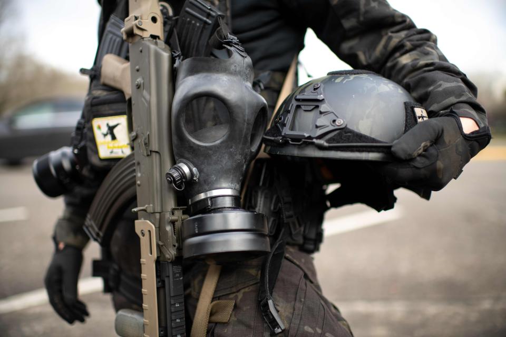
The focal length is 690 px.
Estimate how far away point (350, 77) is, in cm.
92.0
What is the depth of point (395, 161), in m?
0.85
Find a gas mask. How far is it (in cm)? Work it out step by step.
Location: (218, 154)
Endpoints: (221, 35), (221, 261)
Size in pixels = 261 - 35 = 226 px
True size ~ 28.1 cm
Depth = focal length * true size / size in pixels = 690 * 28.1 / 226 = 85.8 cm
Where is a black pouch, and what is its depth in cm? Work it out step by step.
Location: (106, 127)
Endpoints: (105, 86), (107, 169)
Size in pixels = sqrt((107 - 105)**2 + (169 - 86)**2) = 83 px
True size ~ 12.7 cm
Depth = focal length * true size / size in pixels = 690 * 12.7 / 83 = 105.6 cm
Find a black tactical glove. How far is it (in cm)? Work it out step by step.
Location: (434, 153)
Endpoints: (385, 176), (487, 128)
Size in pixels = sqrt((487 - 385)**2 + (176 - 128)**2) = 113 px
True size ~ 13.8 cm
Depth = focal length * true size / size in pixels = 690 * 13.8 / 113 = 84.3 cm
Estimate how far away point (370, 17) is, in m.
0.95
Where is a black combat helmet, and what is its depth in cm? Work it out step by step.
Location: (343, 117)
Endpoints: (267, 130), (420, 106)
Size in pixels = sqrt((420 - 267)**2 + (130 - 106)**2) = 155 px
True size ~ 20.0 cm
Depth = focal length * true size / size in pixels = 690 * 20.0 / 155 = 89.0 cm
